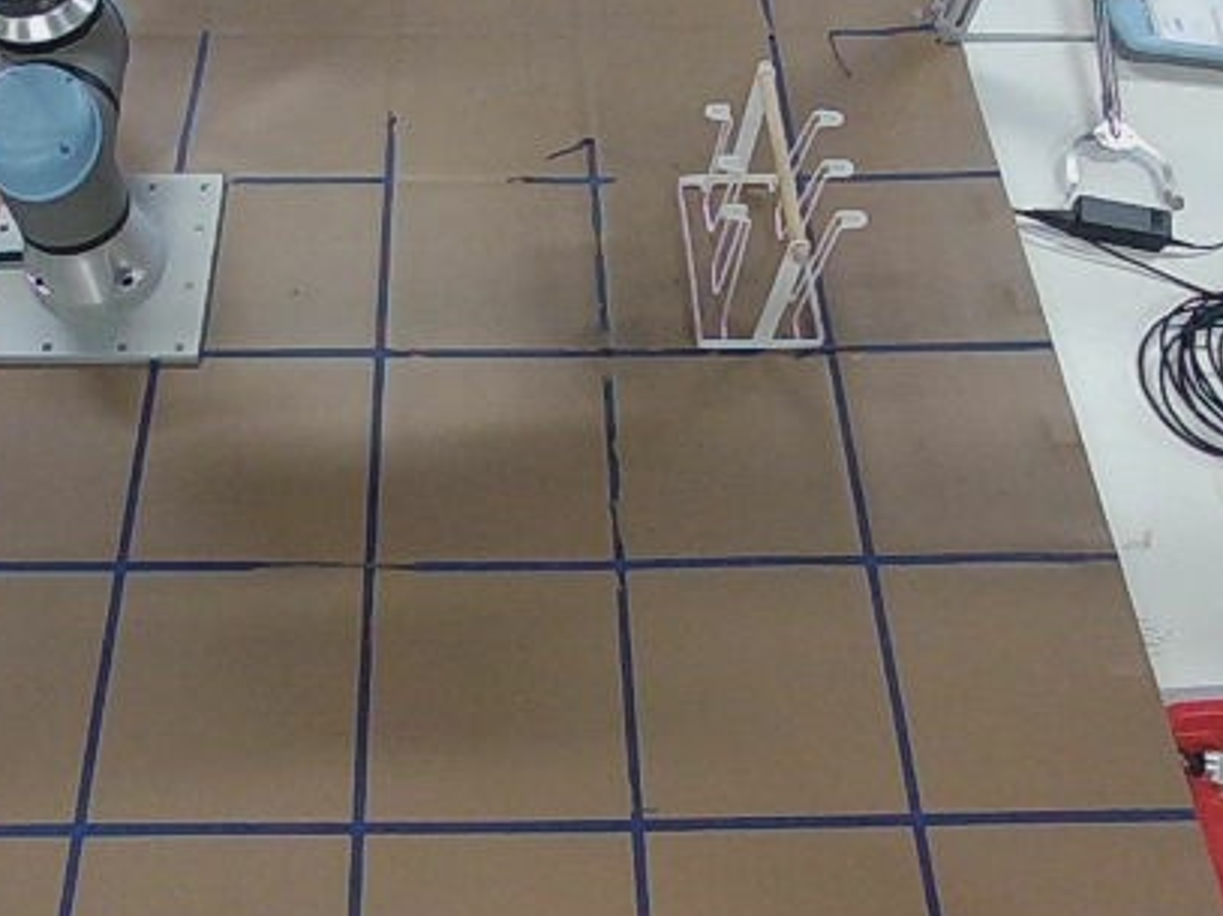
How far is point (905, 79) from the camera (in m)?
1.370
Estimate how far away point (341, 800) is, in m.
0.955
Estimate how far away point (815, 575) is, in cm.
105.3
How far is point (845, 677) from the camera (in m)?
1.003
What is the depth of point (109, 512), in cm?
109.0
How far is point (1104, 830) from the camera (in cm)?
93.5
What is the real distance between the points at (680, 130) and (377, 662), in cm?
72.8
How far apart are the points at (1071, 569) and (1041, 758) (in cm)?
18.9
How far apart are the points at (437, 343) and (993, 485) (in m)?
0.577
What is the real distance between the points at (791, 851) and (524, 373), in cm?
52.0
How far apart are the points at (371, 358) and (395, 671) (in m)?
0.340
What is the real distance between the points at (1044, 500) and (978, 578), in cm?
11.5
